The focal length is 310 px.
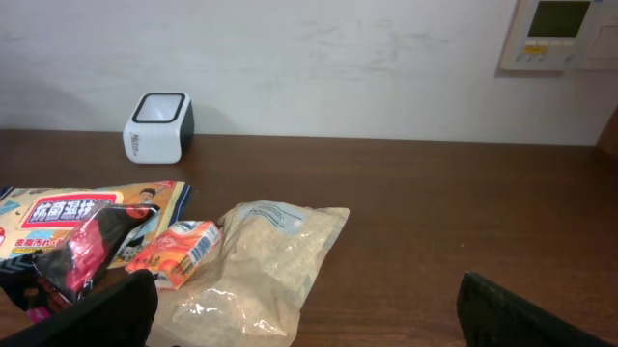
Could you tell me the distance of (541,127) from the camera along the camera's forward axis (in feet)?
2.006

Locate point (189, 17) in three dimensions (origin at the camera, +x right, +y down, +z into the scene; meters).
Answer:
(-0.198, -0.263, 0.529)

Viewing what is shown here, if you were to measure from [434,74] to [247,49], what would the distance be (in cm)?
33.8

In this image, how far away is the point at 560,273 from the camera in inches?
12.84

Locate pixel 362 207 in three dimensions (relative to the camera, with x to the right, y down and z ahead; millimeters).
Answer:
(75, 47, 421)

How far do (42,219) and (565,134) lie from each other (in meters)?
0.855

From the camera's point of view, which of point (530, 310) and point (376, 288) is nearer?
point (530, 310)

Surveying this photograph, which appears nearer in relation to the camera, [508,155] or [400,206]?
[400,206]

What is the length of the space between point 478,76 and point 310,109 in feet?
1.022

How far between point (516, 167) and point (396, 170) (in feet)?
0.697

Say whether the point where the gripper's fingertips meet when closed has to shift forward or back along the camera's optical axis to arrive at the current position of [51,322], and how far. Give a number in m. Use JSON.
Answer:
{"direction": "back", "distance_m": 0.033}

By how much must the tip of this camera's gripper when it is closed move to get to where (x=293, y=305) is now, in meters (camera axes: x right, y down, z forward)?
(-0.011, 0.079, 0.174)

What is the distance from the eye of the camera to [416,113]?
605mm

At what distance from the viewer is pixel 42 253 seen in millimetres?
291

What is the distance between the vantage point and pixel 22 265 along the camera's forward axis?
268mm

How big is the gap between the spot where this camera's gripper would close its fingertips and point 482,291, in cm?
4.8

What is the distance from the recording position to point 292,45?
0.548 m

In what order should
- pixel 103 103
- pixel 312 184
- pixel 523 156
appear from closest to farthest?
pixel 312 184
pixel 523 156
pixel 103 103

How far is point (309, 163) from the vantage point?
53.1 cm

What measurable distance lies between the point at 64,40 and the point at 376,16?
21.65 inches

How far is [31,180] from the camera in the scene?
462mm

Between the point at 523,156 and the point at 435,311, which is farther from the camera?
the point at 523,156

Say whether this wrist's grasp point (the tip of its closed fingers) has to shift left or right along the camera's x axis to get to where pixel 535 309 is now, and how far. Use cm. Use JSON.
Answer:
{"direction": "right", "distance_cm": 5.1}

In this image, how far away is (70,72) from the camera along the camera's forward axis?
582 mm

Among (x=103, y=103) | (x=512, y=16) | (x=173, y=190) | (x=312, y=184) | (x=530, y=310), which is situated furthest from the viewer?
(x=103, y=103)

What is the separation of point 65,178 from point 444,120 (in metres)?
0.659

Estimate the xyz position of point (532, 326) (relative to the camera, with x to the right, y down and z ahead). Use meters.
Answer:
(0.047, 0.032, 0.065)
